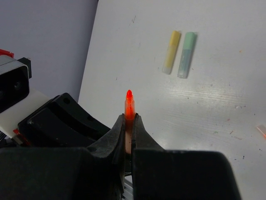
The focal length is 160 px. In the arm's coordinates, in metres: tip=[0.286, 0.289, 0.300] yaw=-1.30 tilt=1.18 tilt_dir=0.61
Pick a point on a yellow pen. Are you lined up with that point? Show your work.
Yellow pen: at (171, 52)
Spot straight below the gripper: (217, 125)
Offset right in the image ≈ -0.095 m
Offset up in the image ≈ 0.197 m
Image right, in the arm's axes = (cos(yaw), sin(yaw)) = (cos(-1.30), sin(-1.30)) = (0.267, -0.964)
Image up, in the arm's axes = (-sin(yaw), cos(yaw)) = (0.964, 0.267)
Move = offset right · image right + offset up · image up = -0.095 · (0.267, -0.964) + 0.197 · (0.964, 0.267) = (0.165, 0.144) m
Target = tip + move = (0.286, 0.289) + (0.165, 0.144) = (0.451, 0.433) m
Distance to move = √(0.165² + 0.144²) = 0.219 m
Lined up (within 0.02 m)? 0.219 ≥ 0.02, so no
